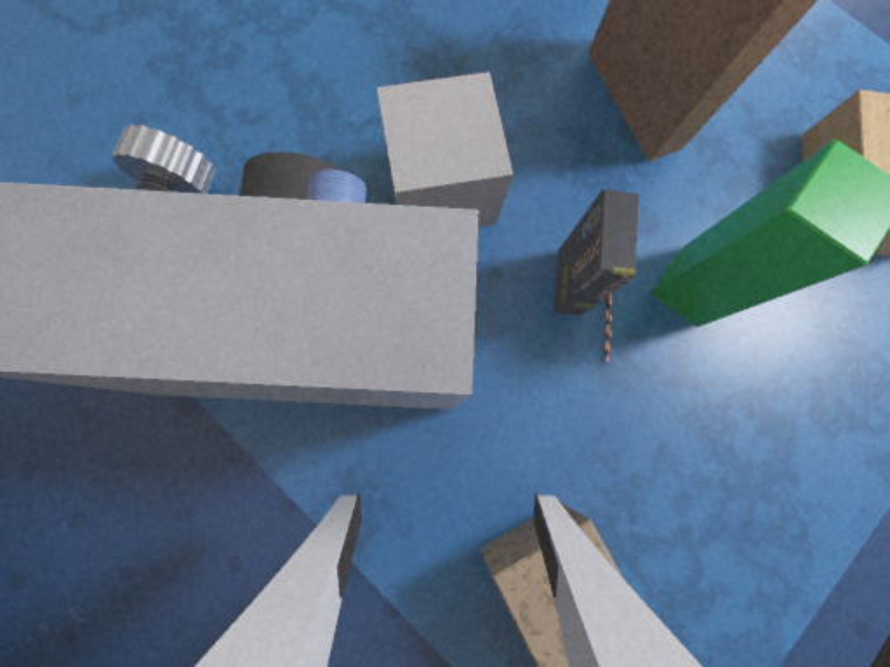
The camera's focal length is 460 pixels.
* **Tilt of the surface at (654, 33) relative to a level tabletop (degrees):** 90 deg
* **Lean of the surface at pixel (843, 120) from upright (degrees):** 0 deg
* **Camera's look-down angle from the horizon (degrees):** 79 deg
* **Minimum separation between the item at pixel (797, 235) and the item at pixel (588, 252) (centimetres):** 3.3 cm
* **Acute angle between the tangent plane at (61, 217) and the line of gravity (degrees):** 90 deg
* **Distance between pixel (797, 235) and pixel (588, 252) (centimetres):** 6.4 cm
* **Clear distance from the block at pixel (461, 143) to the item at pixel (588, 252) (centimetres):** 3.3 cm
